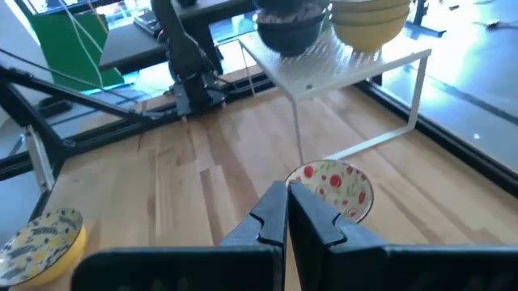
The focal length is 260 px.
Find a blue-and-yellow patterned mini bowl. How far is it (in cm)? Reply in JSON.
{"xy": [42, 250], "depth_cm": 41.8}
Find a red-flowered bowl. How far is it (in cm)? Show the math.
Location: (335, 180)
Opposite edges: (301, 166), (373, 203)
Size in the image = √((373 - 301)² + (203 - 166)²) = 81 px
True size ≈ 11.3 cm
Distance from the camera = focal length · true size / size in the image = 260 · 11.3 / 81 = 36.3 cm
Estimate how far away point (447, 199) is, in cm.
37.2
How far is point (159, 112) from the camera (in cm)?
68.3
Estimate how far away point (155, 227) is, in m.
0.433
